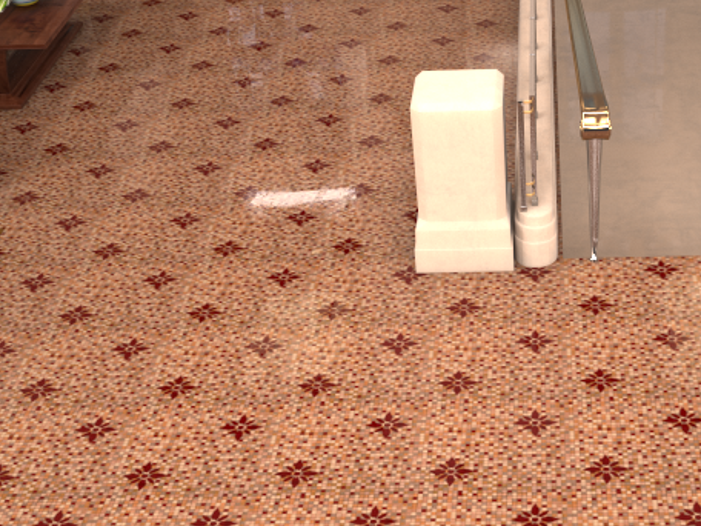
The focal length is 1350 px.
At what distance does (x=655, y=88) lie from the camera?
14.5m

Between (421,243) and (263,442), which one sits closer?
(263,442)

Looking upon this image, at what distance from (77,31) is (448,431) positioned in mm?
4881

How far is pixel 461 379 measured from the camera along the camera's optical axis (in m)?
5.40

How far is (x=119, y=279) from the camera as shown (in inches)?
249

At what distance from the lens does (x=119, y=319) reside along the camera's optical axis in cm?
603

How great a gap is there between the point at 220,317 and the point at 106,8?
159 inches

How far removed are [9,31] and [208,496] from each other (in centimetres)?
386

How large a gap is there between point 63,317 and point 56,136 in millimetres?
1886

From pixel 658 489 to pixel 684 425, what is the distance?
386 mm

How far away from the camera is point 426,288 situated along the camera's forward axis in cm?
601

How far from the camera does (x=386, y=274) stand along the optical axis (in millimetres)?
6135

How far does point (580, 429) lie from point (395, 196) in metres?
2.05

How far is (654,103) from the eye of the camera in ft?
46.6

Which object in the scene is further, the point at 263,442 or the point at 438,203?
the point at 438,203

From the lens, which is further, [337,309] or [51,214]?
[51,214]

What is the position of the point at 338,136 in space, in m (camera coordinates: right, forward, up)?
(-0.06, 7.38, 0.68)

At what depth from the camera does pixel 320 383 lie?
548 centimetres

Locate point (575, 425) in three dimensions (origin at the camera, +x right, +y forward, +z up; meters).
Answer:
(0.85, 5.08, -0.62)

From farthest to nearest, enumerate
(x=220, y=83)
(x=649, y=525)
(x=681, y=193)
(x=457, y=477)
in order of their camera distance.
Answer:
(x=681, y=193) > (x=220, y=83) > (x=457, y=477) > (x=649, y=525)

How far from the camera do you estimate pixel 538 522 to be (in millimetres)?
4649

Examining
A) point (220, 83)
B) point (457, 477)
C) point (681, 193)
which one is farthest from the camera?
point (681, 193)

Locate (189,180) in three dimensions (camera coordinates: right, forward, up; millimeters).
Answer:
(-814, 7089, 418)
